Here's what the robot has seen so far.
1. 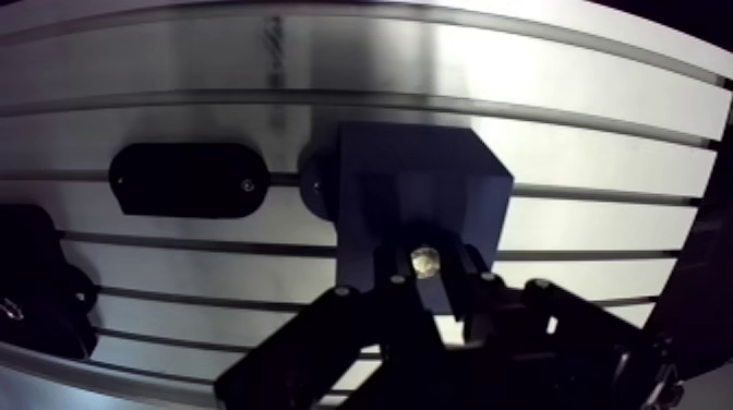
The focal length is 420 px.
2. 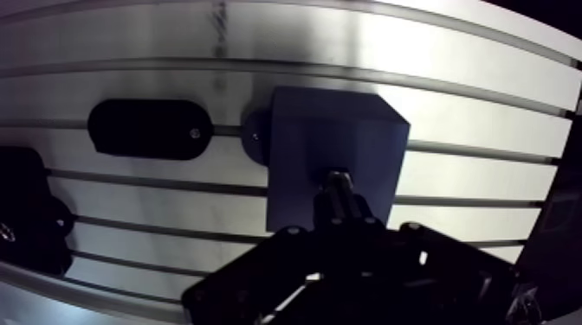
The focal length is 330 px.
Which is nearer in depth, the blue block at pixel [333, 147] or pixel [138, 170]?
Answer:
blue block at pixel [333, 147]
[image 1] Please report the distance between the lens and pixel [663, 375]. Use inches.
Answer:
3.4
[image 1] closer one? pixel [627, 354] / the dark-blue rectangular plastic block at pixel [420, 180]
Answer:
pixel [627, 354]
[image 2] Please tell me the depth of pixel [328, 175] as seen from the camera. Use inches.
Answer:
7.0
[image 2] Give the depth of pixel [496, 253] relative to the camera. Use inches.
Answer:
11.7
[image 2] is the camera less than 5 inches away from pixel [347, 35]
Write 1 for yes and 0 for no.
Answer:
0
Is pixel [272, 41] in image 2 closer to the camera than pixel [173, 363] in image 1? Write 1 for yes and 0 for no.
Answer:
1
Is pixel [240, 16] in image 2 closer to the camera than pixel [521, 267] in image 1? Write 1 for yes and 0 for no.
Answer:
1
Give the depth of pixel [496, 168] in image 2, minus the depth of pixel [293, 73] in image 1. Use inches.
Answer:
1.5
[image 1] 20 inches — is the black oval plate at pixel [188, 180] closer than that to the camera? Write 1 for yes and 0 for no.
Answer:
1
